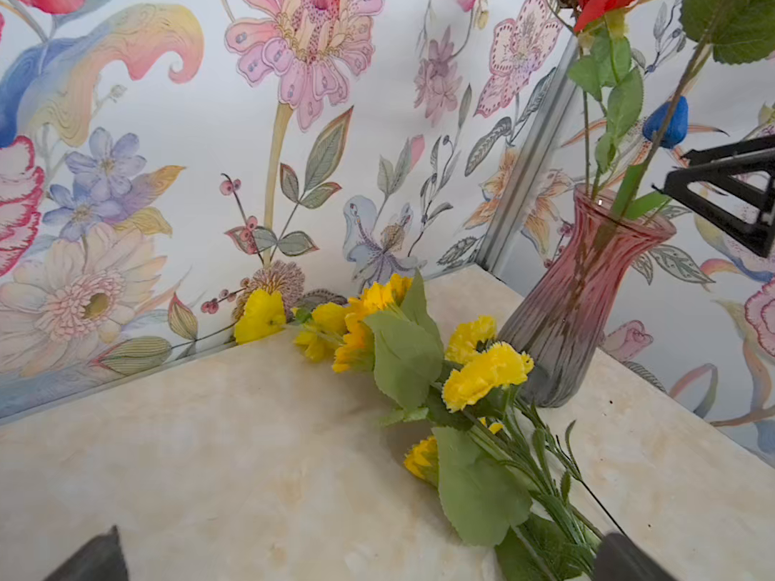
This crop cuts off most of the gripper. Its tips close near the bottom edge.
Prompt: Distance of the yellow pompom flower @ (x=503, y=366) from the lens? Roughly is fine.
Response: About 0.35 meters.

Prompt: How far to the left or right of where the gripper is pointing is the yellow pompom flower @ (x=503, y=366)? Roughly is fine.
Response: Right: 0.10 meters.

